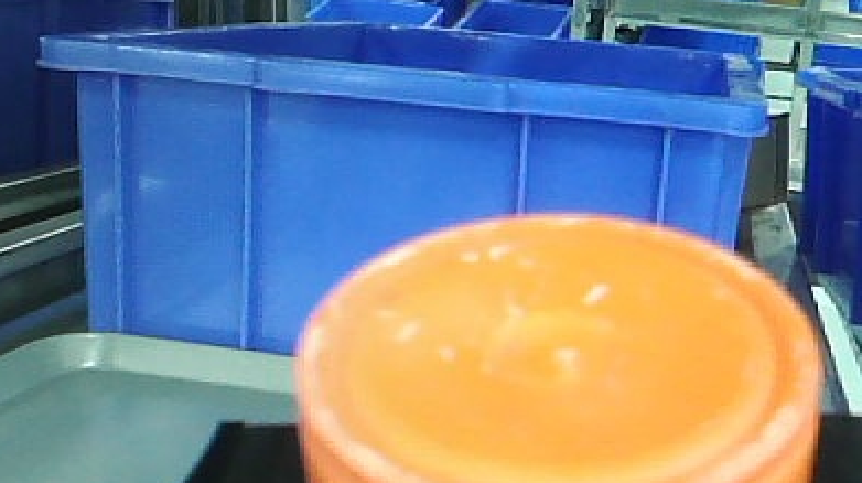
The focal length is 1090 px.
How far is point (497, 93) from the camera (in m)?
0.513
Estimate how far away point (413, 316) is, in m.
0.097
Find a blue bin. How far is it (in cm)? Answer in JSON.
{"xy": [232, 206], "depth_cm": 55.7}
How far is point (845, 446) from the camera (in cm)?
10.4
